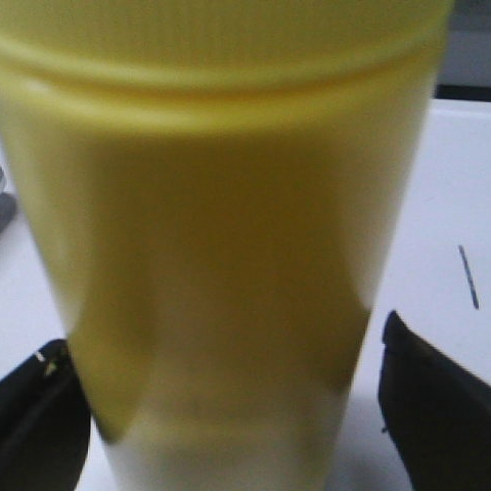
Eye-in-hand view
fingertips to the cup: Left by 0.2 in; up by 2.3 in; back by 1.6 in
